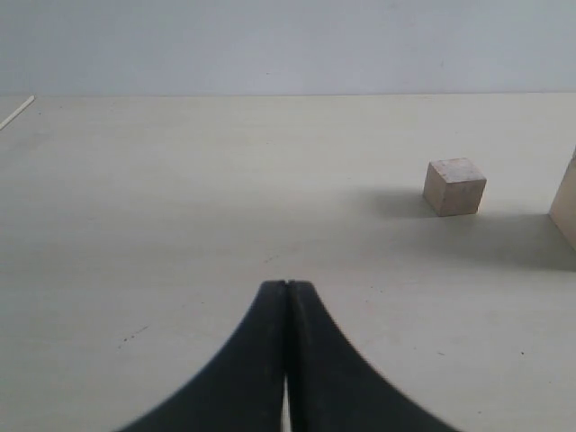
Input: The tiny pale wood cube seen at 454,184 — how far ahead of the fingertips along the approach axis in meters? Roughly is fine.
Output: 0.29
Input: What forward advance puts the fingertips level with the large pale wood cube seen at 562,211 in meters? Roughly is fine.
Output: 0.28
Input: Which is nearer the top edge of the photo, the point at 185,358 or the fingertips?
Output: the fingertips
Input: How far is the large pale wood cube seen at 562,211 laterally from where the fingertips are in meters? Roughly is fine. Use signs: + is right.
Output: +0.25
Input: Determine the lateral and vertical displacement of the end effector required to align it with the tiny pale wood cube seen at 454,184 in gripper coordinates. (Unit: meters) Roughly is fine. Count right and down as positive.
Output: (+0.15, +0.06)
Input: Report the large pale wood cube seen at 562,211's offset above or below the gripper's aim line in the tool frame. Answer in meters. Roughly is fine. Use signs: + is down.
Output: +0.08
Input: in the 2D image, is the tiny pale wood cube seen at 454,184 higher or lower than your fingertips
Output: higher
